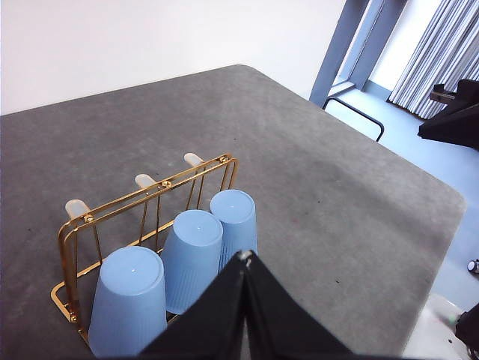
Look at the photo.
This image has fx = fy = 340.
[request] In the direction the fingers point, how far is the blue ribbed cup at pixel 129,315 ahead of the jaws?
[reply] 14 centimetres
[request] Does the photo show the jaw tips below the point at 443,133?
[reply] yes
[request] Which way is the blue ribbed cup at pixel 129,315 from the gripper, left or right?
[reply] left
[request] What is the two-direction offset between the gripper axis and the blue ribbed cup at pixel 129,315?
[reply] 11 centimetres left, 15 centimetres down
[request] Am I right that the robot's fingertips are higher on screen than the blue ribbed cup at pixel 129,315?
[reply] yes
